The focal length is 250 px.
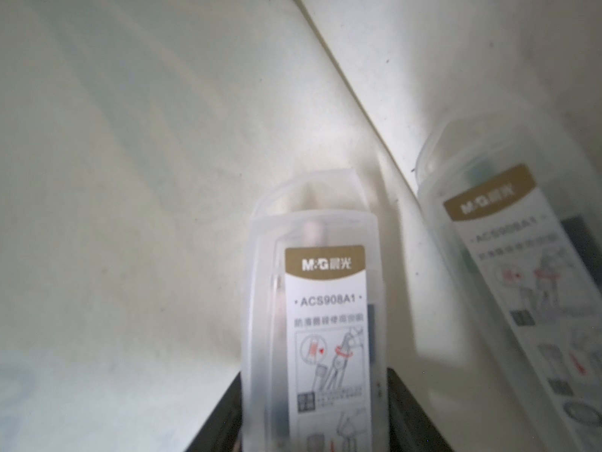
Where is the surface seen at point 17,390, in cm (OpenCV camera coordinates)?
(-9.8, 5.3, 8.9)

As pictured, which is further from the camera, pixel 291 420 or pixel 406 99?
pixel 406 99

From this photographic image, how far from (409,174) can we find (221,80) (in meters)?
0.08

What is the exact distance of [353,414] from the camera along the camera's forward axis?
0.06m

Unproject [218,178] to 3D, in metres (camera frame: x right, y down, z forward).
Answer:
(-0.031, -0.016, 0.098)

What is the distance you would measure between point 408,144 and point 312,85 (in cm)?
4.2

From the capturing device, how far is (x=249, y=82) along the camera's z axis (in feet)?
0.32

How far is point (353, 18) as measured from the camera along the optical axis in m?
0.10

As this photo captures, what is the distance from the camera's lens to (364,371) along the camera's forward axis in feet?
0.21

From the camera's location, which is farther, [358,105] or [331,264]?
[358,105]

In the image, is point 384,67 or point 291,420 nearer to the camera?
point 291,420

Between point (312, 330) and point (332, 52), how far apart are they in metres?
0.09

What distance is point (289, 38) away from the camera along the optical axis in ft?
0.32

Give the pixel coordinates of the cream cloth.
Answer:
(102, 157)

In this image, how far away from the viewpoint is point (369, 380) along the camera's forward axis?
0.210 feet

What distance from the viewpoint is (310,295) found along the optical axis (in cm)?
6.5

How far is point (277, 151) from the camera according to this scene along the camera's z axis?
0.321 ft
